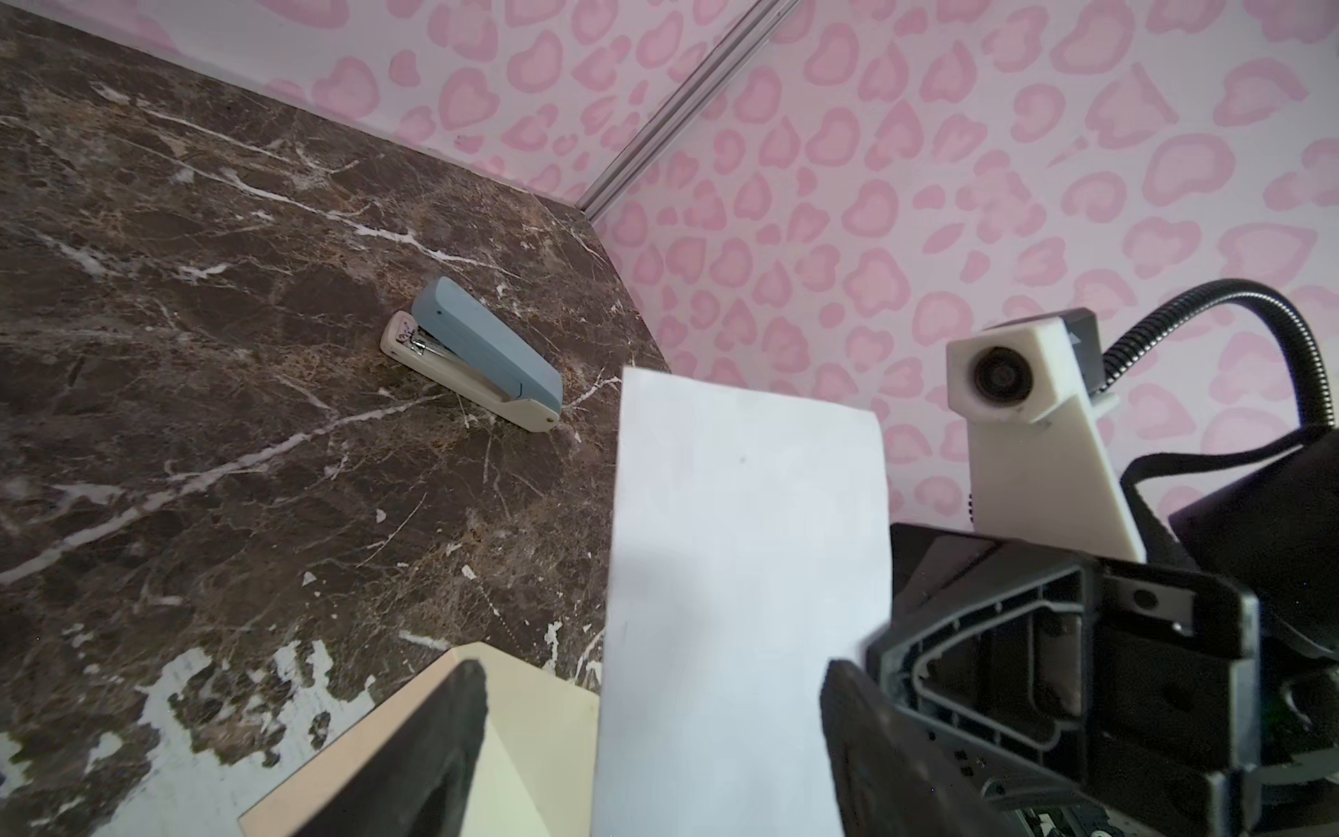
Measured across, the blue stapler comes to 6.7 centimetres.
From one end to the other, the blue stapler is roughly 13.0 centimetres.
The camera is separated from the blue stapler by 35.8 centimetres.
